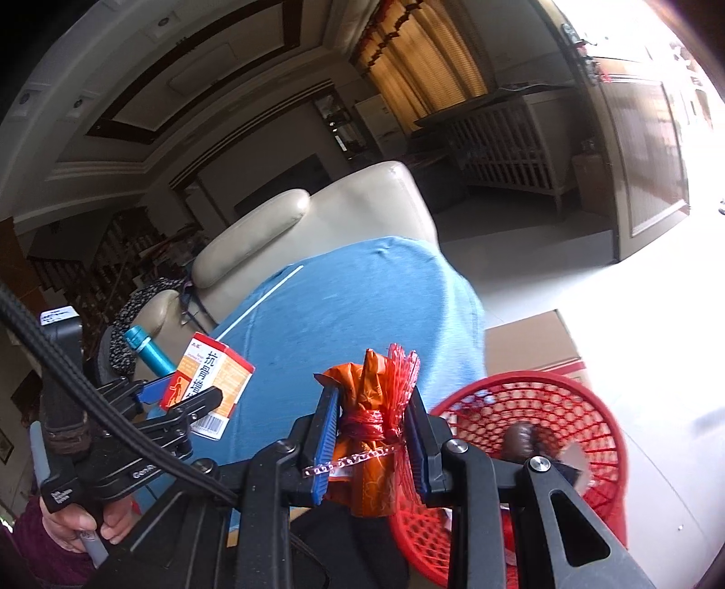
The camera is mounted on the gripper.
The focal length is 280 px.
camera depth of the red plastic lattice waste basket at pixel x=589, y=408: 20.7 cm.
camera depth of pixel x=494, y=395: 29.9 cm.
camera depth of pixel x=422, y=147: 350.1 cm.
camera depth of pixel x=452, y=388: 31.7 cm.
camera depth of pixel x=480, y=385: 29.6 cm.
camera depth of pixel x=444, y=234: 210.7 cm.
